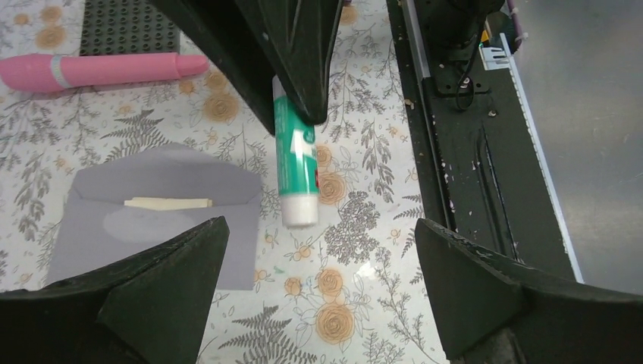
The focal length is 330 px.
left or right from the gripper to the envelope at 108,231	left
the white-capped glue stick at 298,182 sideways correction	0.9 centimeters left
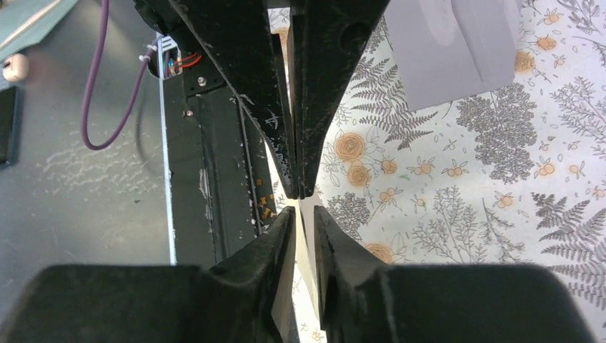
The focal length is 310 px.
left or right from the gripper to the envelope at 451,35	right
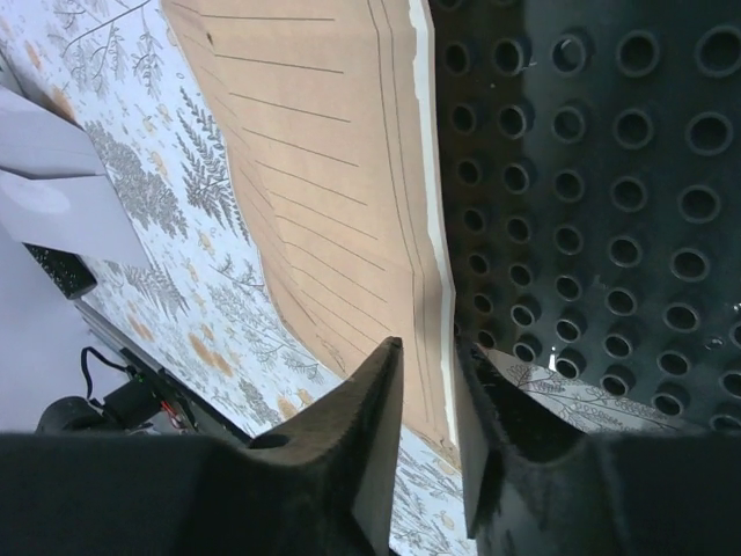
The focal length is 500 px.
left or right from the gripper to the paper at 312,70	left
